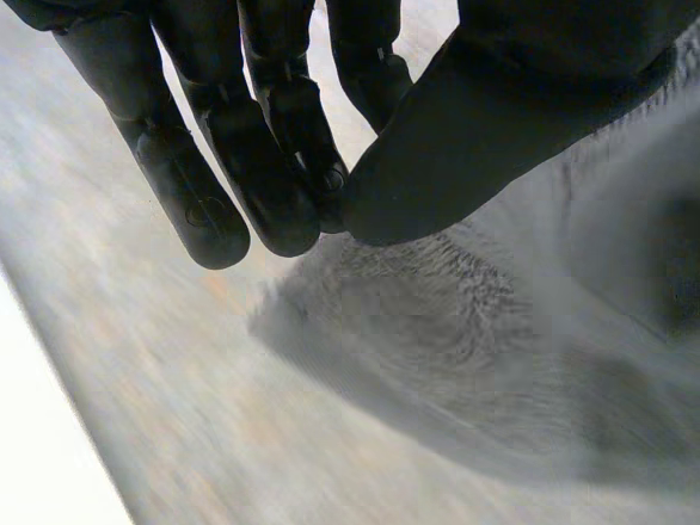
Depth check: which is nearer the camera, pixel [120, 218] or pixel [609, 485]? Reply in plain English.
Answer: Of pixel [120, 218] and pixel [609, 485], the camera is closer to pixel [609, 485].
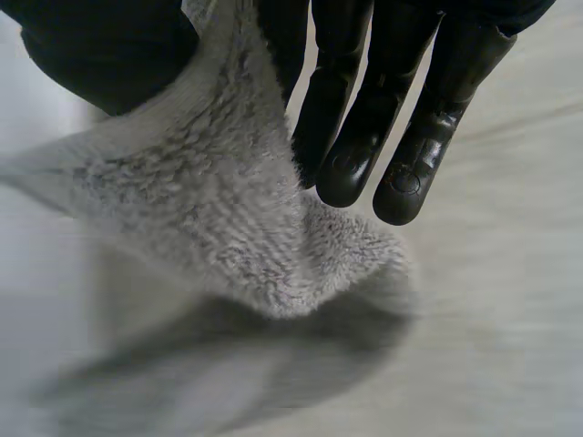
Depth check: which is nearer the camera, pixel [536, 387] or pixel [86, 259]? Reply in plain English.
Answer: Of pixel [536, 387] and pixel [86, 259], the camera is closer to pixel [536, 387].
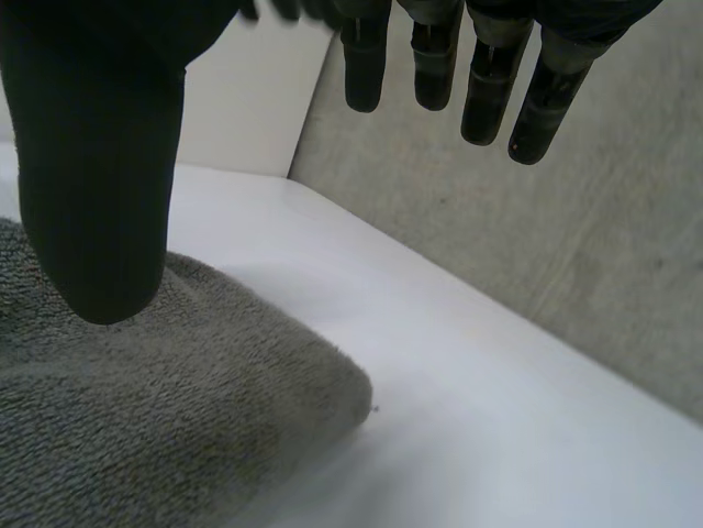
Depth check: which is nearer the camera, pixel [536, 186] or pixel [244, 123]? Reply in plain English.
Answer: Of pixel [536, 186] and pixel [244, 123], the camera is closer to pixel [536, 186].
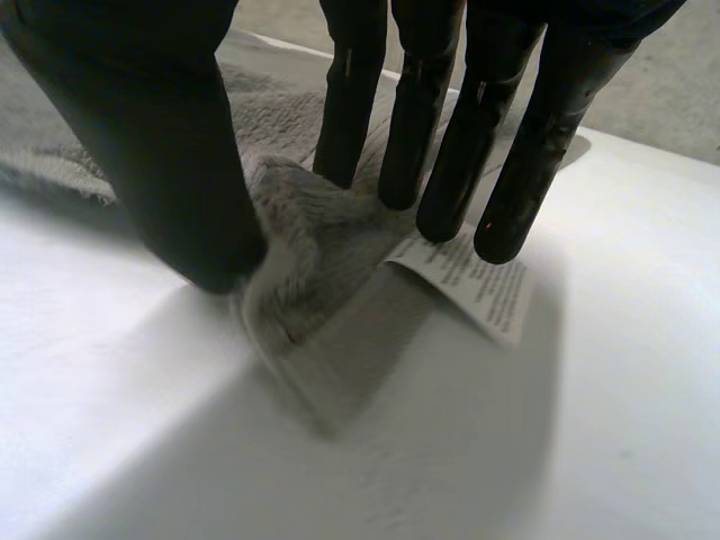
Depth check: which is nearer the camera, pixel [316, 48] or pixel [699, 167]? Reply in plain English.
Answer: Of pixel [316, 48] and pixel [699, 167], the camera is closer to pixel [699, 167].
